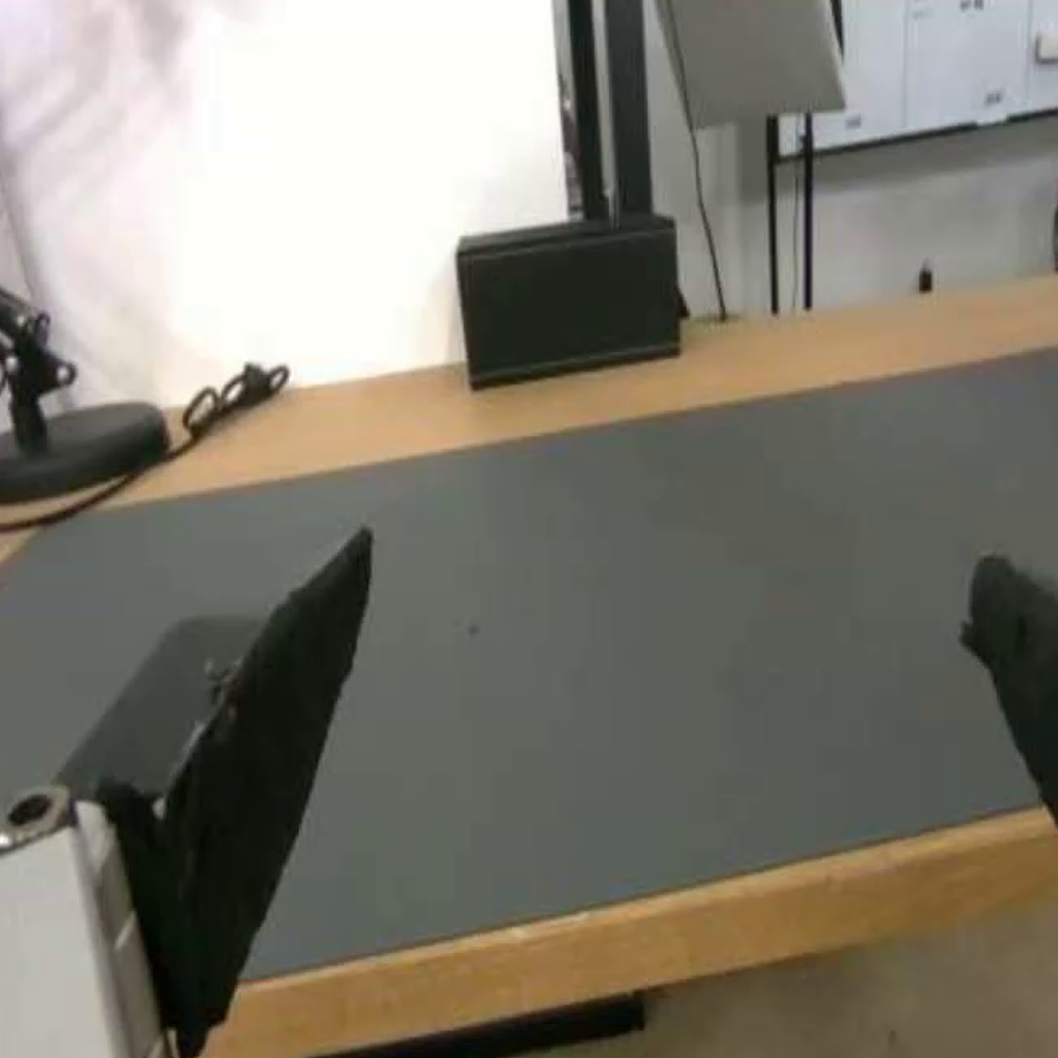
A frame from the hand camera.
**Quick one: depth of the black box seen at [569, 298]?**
about 709 mm

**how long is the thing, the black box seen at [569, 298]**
about 195 mm

